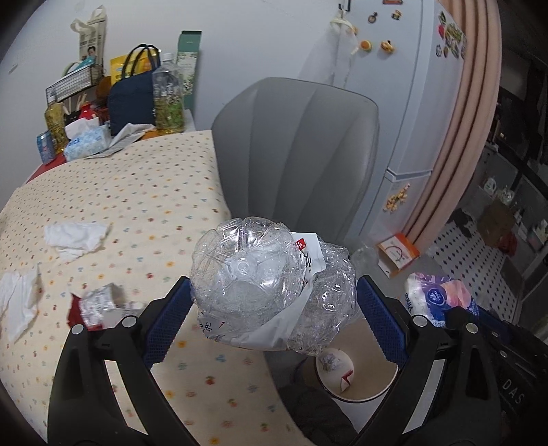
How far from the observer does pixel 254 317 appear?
0.090 metres

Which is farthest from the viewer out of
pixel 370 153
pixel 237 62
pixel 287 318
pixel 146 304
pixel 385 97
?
pixel 237 62

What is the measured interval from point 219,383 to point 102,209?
0.293 metres

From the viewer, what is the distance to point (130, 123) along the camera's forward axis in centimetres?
46.9

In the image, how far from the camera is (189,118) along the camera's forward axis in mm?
627

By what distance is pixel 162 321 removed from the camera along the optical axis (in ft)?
0.234

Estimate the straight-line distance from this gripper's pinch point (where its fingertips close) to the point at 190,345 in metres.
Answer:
0.097

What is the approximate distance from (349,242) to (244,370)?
928 mm

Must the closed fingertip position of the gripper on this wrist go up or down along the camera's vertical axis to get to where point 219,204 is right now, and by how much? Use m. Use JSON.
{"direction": "up", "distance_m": 0.057}

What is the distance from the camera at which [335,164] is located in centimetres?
41.6

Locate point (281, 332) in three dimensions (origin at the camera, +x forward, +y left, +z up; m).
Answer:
(0.089, -0.004, -0.053)

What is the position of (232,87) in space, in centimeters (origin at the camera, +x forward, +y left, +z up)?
(82.5, 19.3, 61.0)

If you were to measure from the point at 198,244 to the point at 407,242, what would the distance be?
1.397 meters

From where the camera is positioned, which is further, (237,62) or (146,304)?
(237,62)

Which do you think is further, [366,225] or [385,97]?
[366,225]

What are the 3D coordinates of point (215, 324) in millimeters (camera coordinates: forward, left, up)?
(92, 29, -51)

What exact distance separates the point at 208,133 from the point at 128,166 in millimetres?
213

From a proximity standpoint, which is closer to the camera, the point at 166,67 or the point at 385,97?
the point at 166,67

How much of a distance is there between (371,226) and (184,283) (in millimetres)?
1033

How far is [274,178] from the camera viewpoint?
57.6cm

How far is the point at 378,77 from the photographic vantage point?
2.213ft

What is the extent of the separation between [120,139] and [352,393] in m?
1.028

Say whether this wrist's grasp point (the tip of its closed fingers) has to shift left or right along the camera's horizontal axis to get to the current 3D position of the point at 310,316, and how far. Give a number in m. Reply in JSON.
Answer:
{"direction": "right", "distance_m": 0.018}

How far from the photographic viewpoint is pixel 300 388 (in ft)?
0.996

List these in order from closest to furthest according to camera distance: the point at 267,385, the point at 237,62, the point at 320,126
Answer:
the point at 267,385
the point at 320,126
the point at 237,62

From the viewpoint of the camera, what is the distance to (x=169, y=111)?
0.448m

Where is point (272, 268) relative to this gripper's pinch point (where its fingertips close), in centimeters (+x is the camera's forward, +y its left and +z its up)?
(-3.2, 0.0, 1.2)
